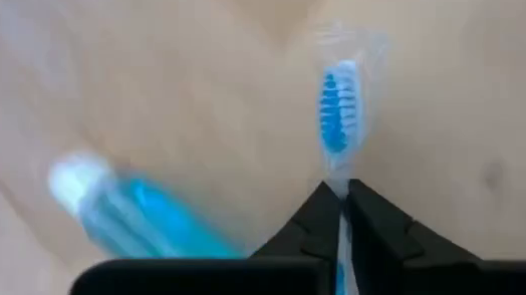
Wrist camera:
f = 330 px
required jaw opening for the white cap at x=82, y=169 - 30 mm
